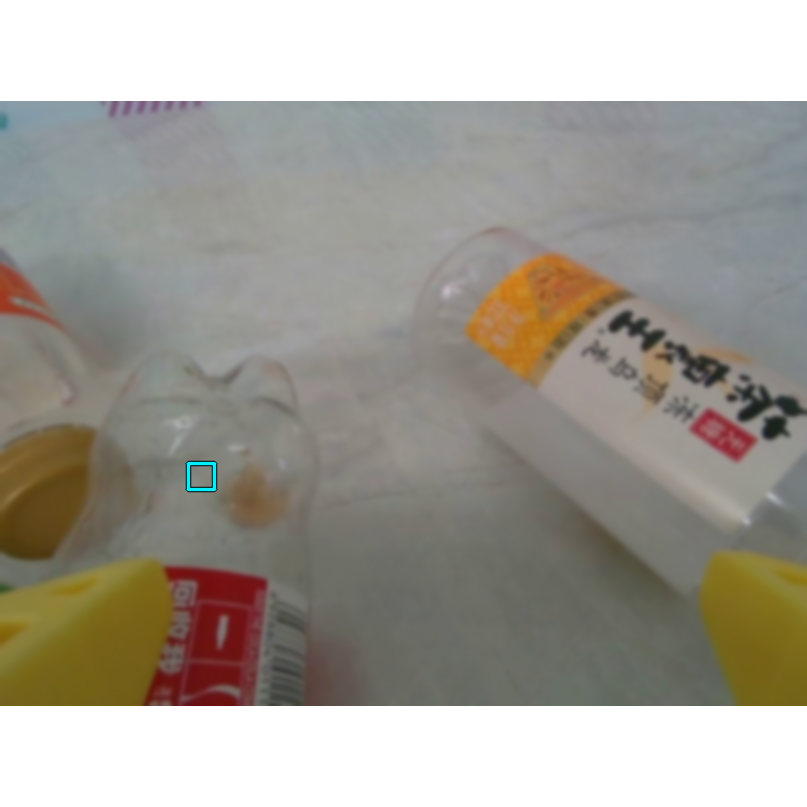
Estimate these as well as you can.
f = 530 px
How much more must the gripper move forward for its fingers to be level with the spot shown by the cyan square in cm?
3.5cm

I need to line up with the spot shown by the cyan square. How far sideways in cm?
5.5cm to the left

